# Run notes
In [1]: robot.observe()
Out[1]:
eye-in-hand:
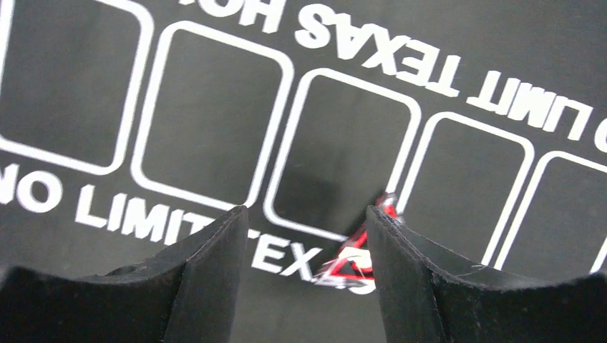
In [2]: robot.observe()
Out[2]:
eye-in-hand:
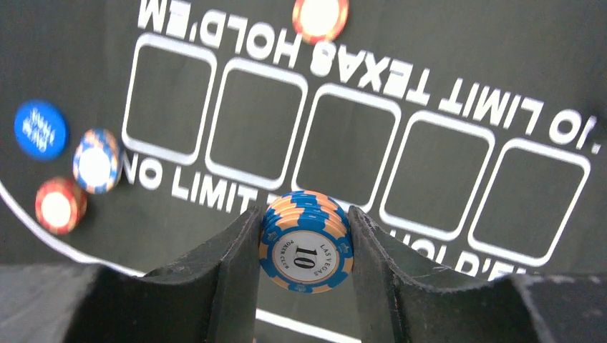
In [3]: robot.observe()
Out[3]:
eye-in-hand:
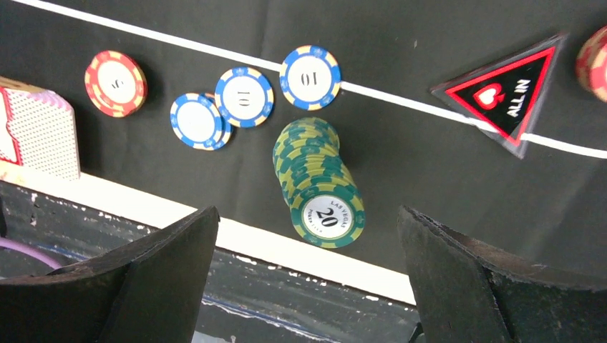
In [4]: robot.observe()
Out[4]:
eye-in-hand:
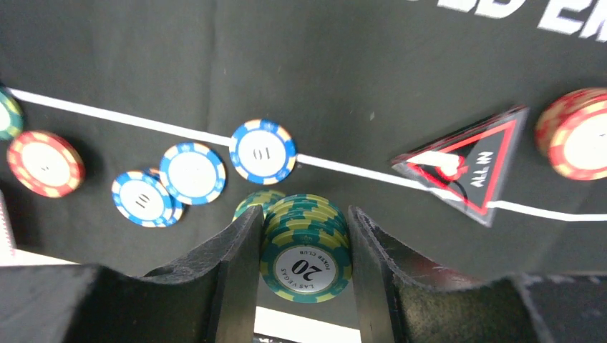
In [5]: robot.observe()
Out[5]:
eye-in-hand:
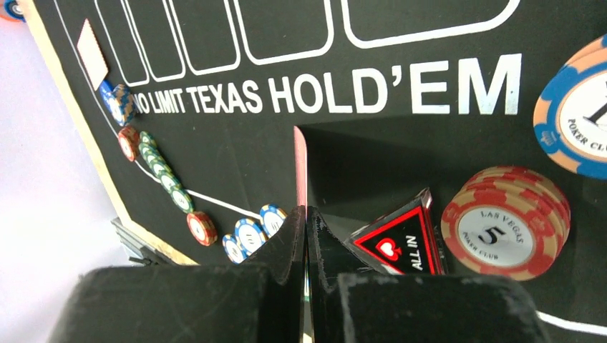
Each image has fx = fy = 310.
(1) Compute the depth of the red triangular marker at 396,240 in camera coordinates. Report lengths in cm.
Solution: approx. 17.1 centimeters
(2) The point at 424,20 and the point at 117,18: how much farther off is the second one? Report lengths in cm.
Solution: approx. 18.4 centimeters
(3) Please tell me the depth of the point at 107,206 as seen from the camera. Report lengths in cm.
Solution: approx. 75.6 centimeters
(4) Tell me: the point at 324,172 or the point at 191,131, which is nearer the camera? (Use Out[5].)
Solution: the point at 324,172
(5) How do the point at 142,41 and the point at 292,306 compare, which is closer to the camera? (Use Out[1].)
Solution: the point at 142,41
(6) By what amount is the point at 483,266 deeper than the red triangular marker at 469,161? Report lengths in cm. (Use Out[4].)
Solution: approx. 3.6 centimeters
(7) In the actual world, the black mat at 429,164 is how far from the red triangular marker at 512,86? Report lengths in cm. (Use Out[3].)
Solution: approx. 6.6 centimeters
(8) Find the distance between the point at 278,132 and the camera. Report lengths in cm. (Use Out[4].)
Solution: approx. 17.7 centimeters
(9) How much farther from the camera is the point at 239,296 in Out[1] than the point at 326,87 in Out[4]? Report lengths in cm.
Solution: 2.8 centimeters
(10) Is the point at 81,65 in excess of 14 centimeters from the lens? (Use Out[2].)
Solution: yes
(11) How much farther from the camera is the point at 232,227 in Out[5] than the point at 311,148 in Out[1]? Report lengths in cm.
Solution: 13.7 centimeters
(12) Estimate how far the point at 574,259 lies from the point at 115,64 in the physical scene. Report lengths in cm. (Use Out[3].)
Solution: approx. 34.6 centimeters
